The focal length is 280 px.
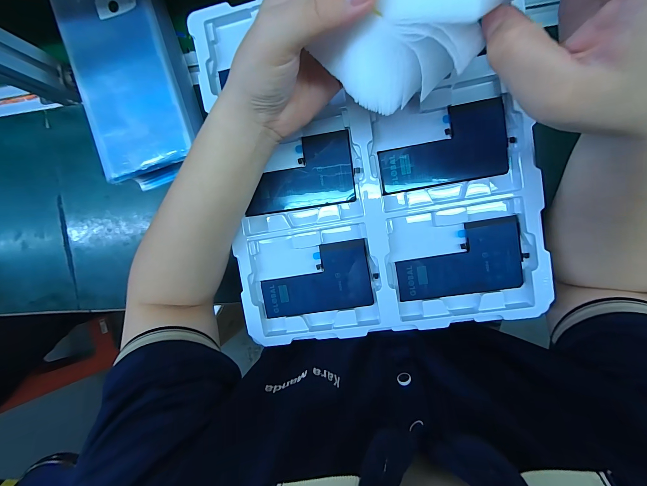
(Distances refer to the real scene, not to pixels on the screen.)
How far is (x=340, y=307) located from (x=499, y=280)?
14.7 centimetres

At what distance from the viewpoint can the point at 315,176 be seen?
0.27 m

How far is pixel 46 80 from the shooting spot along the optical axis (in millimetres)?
347

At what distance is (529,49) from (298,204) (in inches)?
7.65

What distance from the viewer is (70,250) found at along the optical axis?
0.42 m

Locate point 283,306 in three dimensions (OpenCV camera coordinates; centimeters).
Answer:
(-4.0, 6.4, 28.3)

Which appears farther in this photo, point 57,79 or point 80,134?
point 80,134

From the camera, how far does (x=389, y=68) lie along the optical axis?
151 millimetres

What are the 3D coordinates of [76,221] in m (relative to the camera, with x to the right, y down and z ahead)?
(-0.361, -0.031, 0.413)

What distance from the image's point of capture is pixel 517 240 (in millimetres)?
250

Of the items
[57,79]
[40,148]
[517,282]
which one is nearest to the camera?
[517,282]

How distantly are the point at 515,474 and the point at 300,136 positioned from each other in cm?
27.8

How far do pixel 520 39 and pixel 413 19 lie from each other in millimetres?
47

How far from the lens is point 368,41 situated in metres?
0.15

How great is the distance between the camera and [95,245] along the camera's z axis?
16.14 inches

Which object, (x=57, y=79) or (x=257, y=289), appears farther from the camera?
(x=57, y=79)

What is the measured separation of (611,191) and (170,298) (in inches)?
13.96

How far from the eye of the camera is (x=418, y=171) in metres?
0.25

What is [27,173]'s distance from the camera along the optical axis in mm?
407

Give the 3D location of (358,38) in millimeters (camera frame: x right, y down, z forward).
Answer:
(18, -108, 149)

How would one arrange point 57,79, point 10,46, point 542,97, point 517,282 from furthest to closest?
point 57,79 > point 10,46 > point 517,282 > point 542,97

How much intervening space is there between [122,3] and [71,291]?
39.4 cm

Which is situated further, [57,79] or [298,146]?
[57,79]
